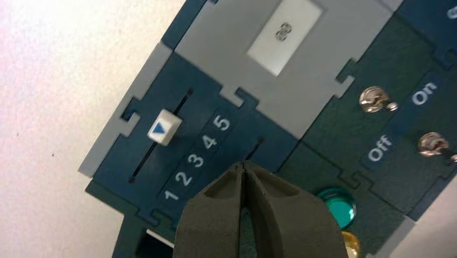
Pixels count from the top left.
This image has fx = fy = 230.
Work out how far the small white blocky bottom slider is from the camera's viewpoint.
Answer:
about 13.4 cm
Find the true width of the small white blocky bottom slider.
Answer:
about 1.4 cm
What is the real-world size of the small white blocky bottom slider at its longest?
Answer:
about 1.9 cm
